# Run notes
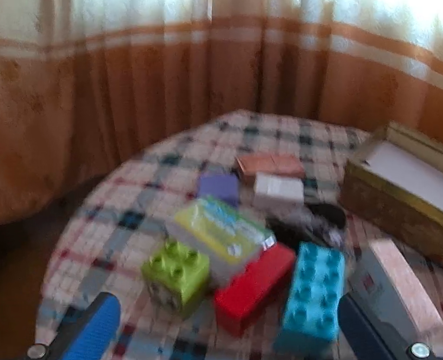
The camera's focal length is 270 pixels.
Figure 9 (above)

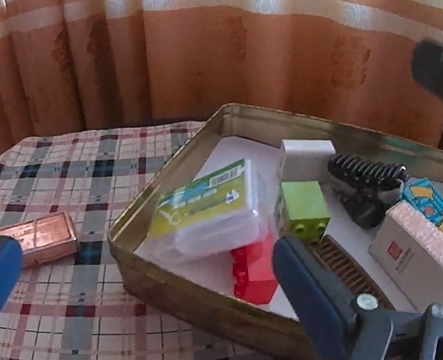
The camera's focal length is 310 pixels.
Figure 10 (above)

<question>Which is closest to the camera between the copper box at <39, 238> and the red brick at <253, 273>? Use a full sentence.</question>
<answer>Comparing the copper box at <39, 238> and the red brick at <253, 273>, the smaller distance from the camera belongs to the red brick.</answer>
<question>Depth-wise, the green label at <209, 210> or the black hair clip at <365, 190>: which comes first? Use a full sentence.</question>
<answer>Of the green label at <209, 210> and the black hair clip at <365, 190>, the camera is closer to the green label.</answer>
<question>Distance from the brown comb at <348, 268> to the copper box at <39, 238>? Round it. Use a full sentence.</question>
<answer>The 3D distance between the copper box at <39, 238> and the brown comb at <348, 268> comes to 22 cm.</answer>
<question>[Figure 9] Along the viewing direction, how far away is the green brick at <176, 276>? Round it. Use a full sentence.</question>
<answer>The green brick at <176, 276> lies at roughly 14 cm from the camera.</answer>
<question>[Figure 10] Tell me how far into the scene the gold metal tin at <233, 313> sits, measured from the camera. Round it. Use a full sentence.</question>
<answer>Judging by eye, the gold metal tin at <233, 313> is 15 cm from the camera.</answer>
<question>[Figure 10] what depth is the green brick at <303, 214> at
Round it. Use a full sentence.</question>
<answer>The camera is separated from the green brick at <303, 214> by 20 cm.</answer>
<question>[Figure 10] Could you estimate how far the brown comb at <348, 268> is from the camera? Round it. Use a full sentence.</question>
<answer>In camera coordinates, the brown comb at <348, 268> has a depth of 19 cm.</answer>
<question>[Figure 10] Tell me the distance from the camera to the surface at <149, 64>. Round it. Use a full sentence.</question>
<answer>Seen from the camera, the surface at <149, 64> lies at a depth of 44 cm.</answer>
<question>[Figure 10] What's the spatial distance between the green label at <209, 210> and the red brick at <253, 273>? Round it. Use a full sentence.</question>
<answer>Measured in 3D, the distance from the green label at <209, 210> to the red brick at <253, 273> is 5 cm.</answer>
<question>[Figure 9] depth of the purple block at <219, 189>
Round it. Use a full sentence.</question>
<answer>The distance from the camera to the purple block at <219, 189> is 25 cm.</answer>
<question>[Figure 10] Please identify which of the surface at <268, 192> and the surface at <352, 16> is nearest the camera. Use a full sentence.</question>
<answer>Between the surface at <268, 192> and the surface at <352, 16>, the one more in the foreground is the surface at <268, 192>.</answer>
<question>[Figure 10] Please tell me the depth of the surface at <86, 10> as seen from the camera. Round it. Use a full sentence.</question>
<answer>The camera sees the surface at <86, 10> at a depth of 42 cm.</answer>
